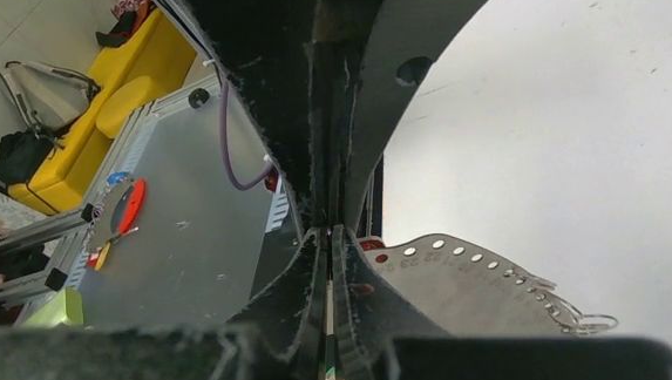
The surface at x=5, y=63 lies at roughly 2555 mm from the camera.
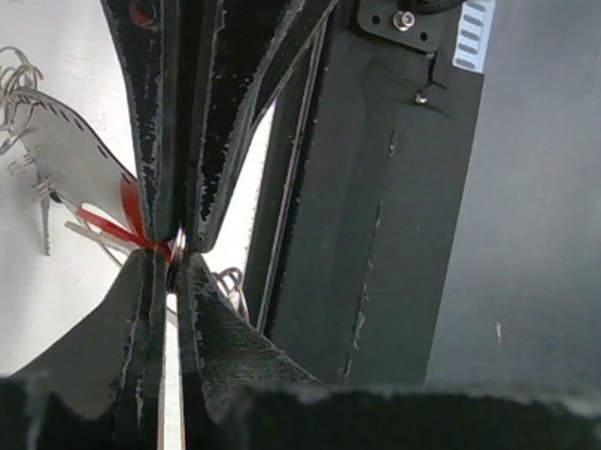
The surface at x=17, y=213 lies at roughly 343 mm from the camera.
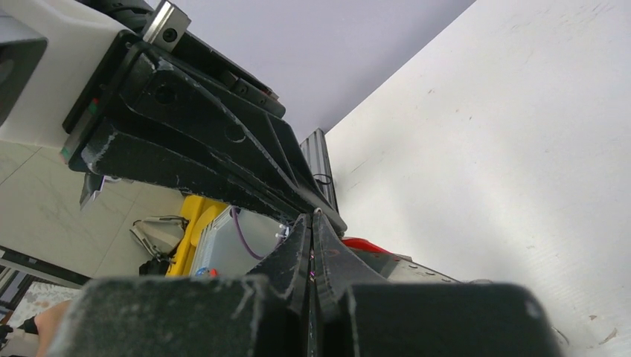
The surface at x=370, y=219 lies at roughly 532 mm from the camera.
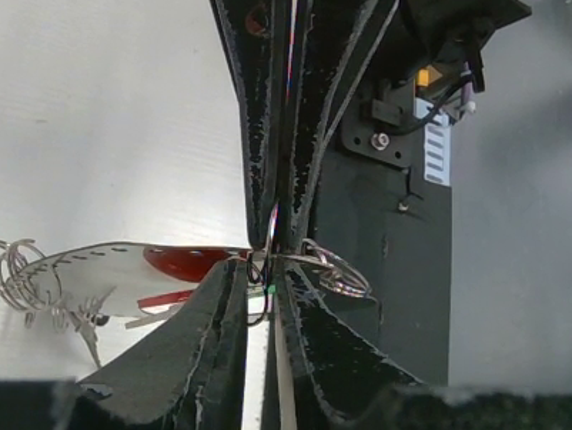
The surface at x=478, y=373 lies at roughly 503 mm from the camera.
